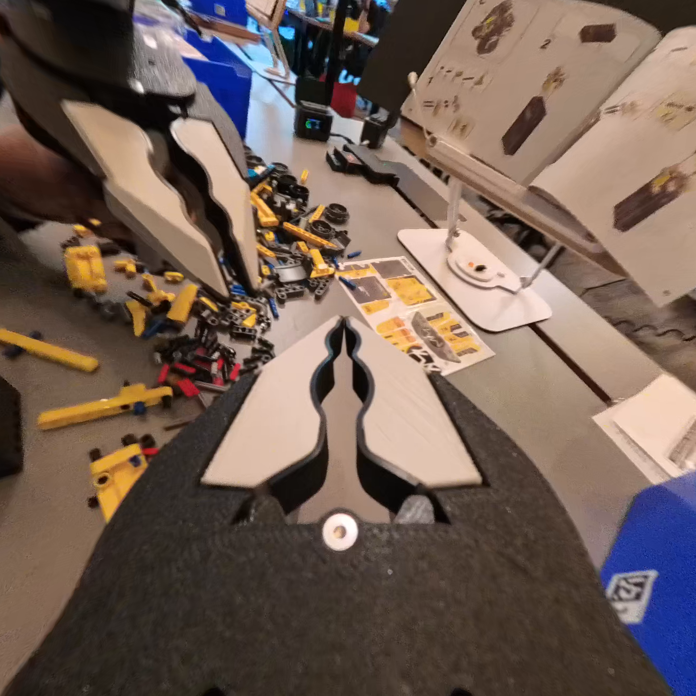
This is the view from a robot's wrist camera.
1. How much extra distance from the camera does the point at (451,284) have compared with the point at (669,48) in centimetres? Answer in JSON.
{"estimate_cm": 19.5}
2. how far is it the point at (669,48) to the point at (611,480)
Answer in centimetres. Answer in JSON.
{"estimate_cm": 34.6}
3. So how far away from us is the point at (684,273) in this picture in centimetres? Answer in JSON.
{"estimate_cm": 21.1}
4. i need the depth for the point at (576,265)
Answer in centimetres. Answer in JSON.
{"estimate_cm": 250.6}
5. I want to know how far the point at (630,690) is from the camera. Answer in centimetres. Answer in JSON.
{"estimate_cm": 3.8}
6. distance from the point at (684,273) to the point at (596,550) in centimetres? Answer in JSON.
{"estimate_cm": 21.6}
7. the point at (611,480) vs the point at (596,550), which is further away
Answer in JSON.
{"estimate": "point at (611,480)"}
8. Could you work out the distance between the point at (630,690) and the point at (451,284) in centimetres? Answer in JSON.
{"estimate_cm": 40.9}
